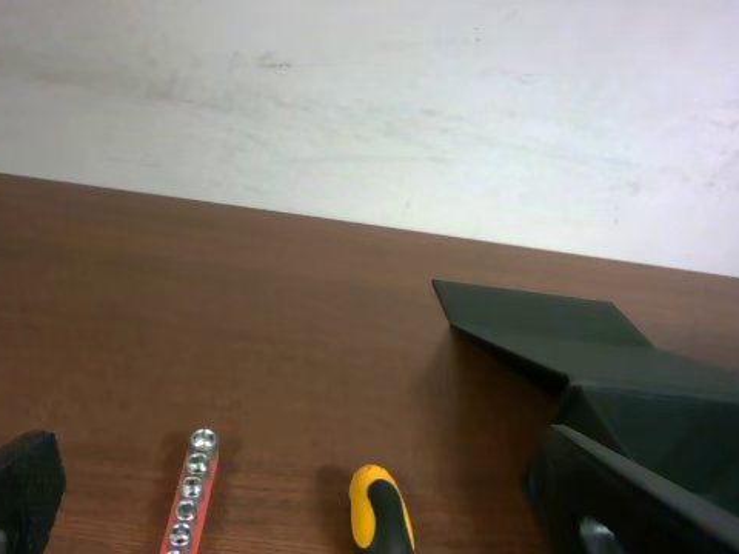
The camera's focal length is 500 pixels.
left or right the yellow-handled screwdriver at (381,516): Right
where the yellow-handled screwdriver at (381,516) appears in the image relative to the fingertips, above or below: Below
